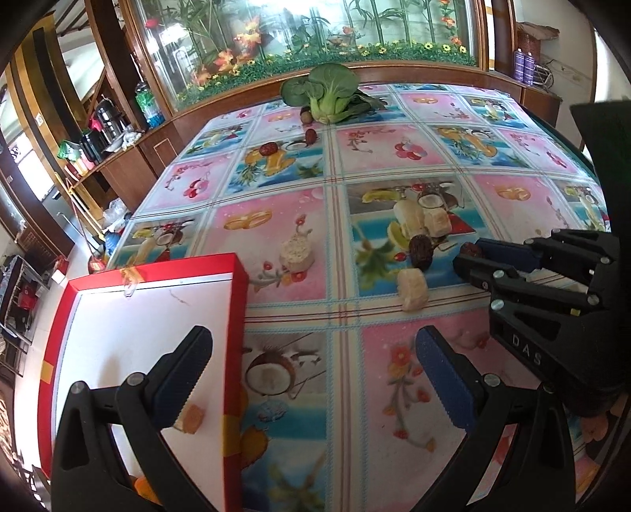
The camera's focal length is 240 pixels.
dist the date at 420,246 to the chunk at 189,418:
18.9 centimeters
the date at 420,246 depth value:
15.7 centimeters
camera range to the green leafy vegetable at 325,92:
30.8 centimeters
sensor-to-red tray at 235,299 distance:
15.3 centimeters
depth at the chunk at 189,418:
11.0 centimeters
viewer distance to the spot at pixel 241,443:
11.1 centimeters
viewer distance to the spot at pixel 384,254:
17.7 centimeters
